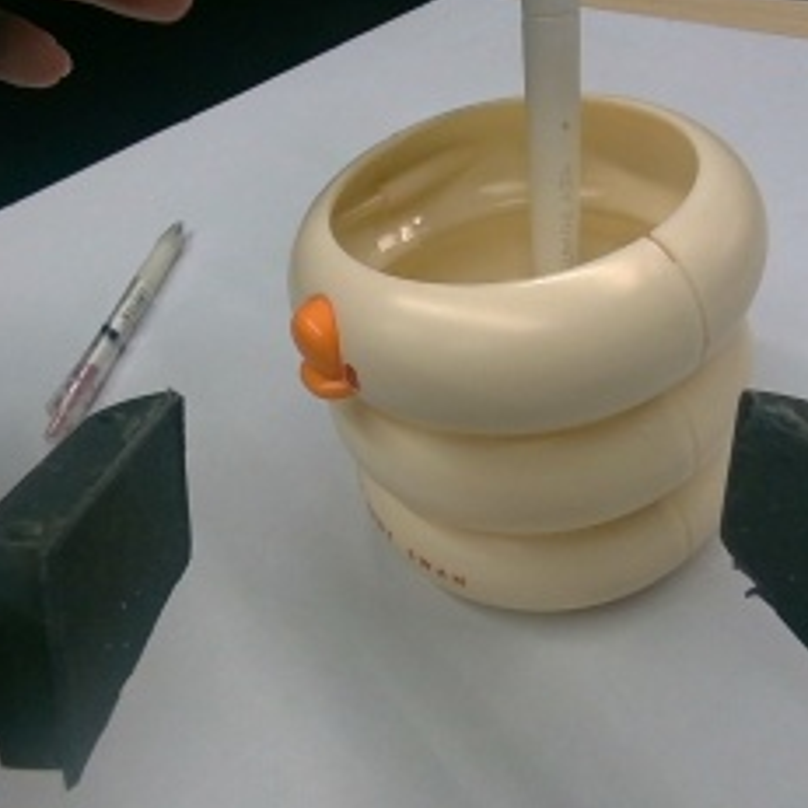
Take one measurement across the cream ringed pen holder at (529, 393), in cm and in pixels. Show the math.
True size ≈ 9.4 cm
Opposite edges: (302, 355), (746, 355)
Size in the image = 746 − 302 = 444 px
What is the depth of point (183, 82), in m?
1.019
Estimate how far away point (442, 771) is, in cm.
17.0
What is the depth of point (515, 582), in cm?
17.6
